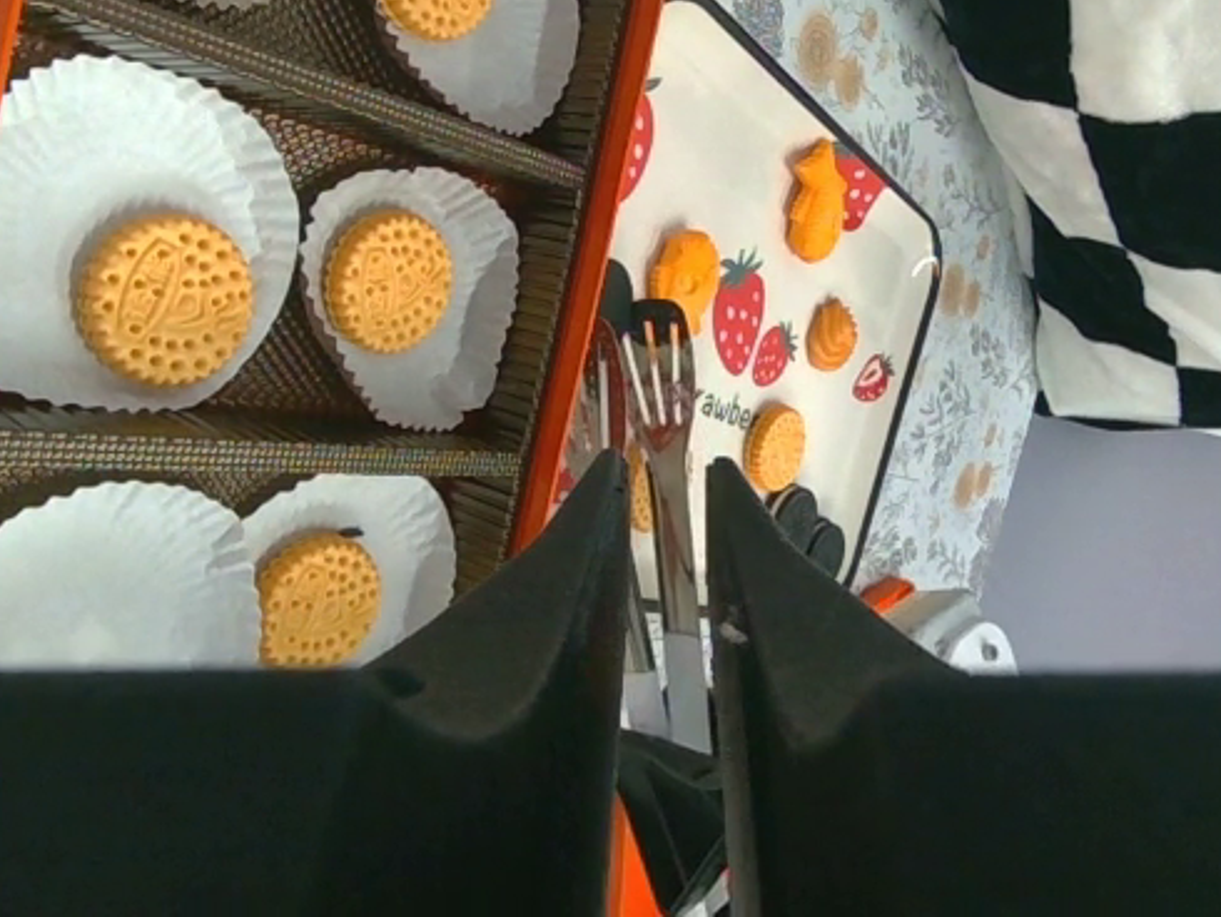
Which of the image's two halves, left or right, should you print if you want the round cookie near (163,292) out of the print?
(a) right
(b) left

(a) right

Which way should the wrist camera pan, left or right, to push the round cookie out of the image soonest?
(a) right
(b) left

(a) right

